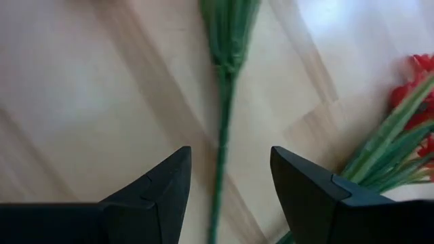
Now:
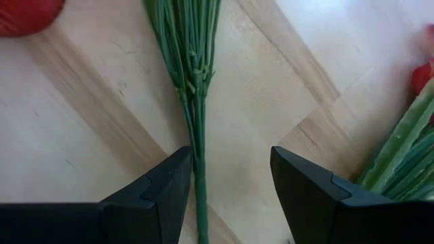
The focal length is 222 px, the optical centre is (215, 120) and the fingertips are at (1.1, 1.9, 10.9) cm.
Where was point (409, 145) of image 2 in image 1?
[389, 142]
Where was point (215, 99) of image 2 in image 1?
[246, 83]
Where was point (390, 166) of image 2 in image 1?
[372, 157]
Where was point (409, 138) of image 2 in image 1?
[389, 137]
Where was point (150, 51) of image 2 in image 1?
[196, 31]
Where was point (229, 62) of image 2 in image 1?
[259, 53]
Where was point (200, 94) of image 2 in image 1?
[235, 74]
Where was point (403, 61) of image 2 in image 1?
[387, 80]
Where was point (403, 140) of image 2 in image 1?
[385, 138]
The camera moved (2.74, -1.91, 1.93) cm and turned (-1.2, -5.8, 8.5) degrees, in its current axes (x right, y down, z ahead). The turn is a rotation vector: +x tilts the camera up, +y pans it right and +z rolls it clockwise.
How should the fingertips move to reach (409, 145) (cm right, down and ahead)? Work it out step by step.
In image 1: (389, 142)
Lens distortion: small
Corrected for the turn = (389, 142) rotated by (1.2, 5.8, -8.5) degrees = (430, 109)
Disparity in y = 109 - 145 = -36 px
Pixels from centre = 109 - 120 = -11 px
Depth = (focal length * move down - pixels from centre * move ahead) / disparity = (222 * (-1.91) - (-11) * 1.93) / (-36) = (-424.02 - (-21.23)) / (-36) = -402.79 / (-36) = 11.2 cm
Right of the camera ≈ 10.0 cm
Down from the camera ≈ 1.3 cm
Offset = (right, down, depth) - fingertips = (10.0, 1.3, 11.2) - (1.1, 1.9, 10.9) = (8.9, -0.6, 0.3) cm
Between the fingers? no
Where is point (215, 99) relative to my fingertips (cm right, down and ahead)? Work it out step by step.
In image 1: (246, 83)
Lens distortion: small
Corrected for the turn = (246, 83) rotated by (1.2, 5.8, -8.5) degrees = (263, 72)
Disparity in x = 263 - 215 = 48 px
Pixels from centre = 263 - 215 = 48 px
Depth = (focal length * move right - pixels from centre * move ahead) / disparity = (222 * 2.74 - 48 * 1.93) / 48 = (608.28 - 92.64) / 48 = 515.64 / 48 = 10.7 cm
Right of the camera = (x - centre x) * depth / focal length = (215 - 215) * 10.7 / 222 = 0.0 cm
Down from the camera = (y - centre y) * depth / focal length = (99 - 120) * 10.7 / 222 = -1.0 cm
Offset = (right, down, depth) - fingertips = (0.0, -1.0, 10.7) - (1.1, 1.9, 10.9) = (-1.1, -2.9, -0.2) cm
Between the fingers? no
